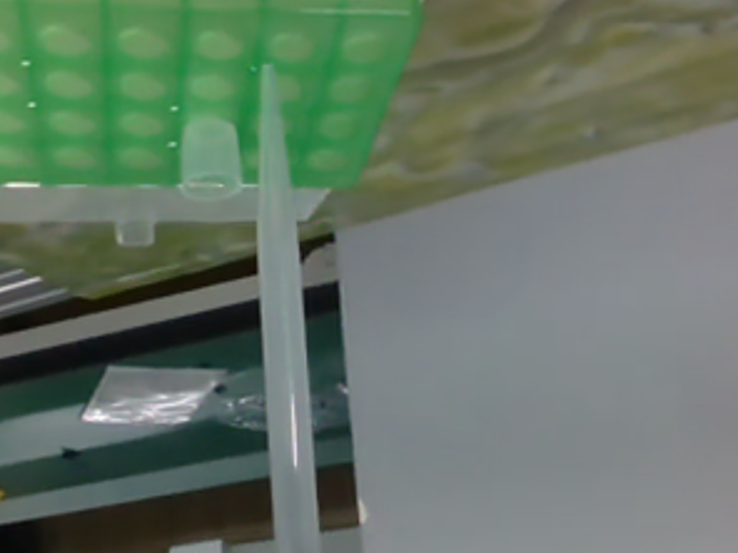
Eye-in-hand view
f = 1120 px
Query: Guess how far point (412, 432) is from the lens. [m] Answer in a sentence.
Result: Point (412, 432) sits about 0.774 m away.
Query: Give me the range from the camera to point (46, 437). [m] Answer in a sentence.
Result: The depth is 1.403 m.
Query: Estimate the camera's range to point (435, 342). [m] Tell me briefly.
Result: Roughly 0.788 m from the viewpoint.
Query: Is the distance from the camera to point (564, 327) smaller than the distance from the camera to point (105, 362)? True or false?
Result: True
